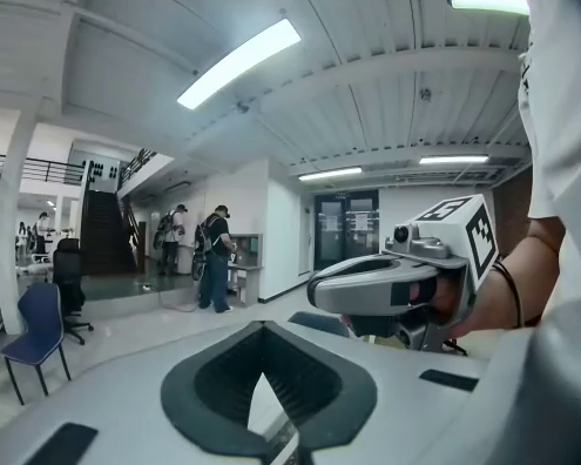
1. Looking at this photo, what's the depth of point (296, 261), in metres? Format: JSON
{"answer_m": 4.5}
2. please estimate depth for point (105, 233)
Answer in metres. Format: JSON
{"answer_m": 3.5}
3. the depth at point (249, 153), in metres? Format: JSON
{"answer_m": 3.3}
4. what depth is point (200, 182) at
Answer in metres. Format: JSON
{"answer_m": 4.3}
